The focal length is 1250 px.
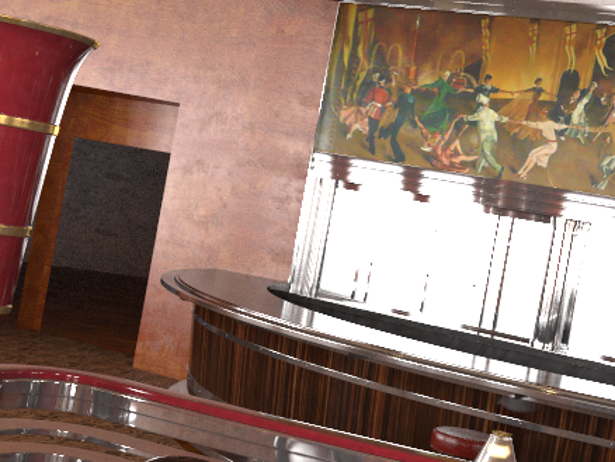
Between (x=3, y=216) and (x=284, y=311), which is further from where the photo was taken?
(x=284, y=311)

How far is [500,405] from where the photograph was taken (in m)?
6.64

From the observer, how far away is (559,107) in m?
9.73

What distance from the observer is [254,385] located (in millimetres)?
7941

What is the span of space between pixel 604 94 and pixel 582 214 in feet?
3.11

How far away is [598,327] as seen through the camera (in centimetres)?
962

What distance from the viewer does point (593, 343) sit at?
9.63 meters

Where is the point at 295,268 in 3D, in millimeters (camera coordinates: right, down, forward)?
(-99, 335, 11033)

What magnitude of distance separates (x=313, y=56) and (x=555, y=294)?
3.06 m

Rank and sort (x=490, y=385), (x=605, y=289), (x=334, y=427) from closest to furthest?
(x=490, y=385) → (x=334, y=427) → (x=605, y=289)

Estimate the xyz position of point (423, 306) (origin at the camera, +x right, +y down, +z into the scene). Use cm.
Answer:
(98, 64, 1050)

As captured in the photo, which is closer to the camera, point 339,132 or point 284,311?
point 284,311

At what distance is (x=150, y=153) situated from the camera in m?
22.2

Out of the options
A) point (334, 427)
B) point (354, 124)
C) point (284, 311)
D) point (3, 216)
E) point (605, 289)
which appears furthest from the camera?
point (354, 124)

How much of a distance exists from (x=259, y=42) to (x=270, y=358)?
411cm

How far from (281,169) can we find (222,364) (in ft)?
9.92

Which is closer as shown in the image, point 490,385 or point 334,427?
point 490,385

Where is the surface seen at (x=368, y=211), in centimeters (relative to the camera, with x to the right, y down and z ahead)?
(54, -17, 1088)

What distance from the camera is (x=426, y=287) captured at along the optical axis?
10496mm

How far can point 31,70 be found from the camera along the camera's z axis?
8.68 feet

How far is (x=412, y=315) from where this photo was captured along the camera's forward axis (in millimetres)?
10540

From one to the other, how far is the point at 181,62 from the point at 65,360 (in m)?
2.88

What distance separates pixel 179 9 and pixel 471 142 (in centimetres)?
314
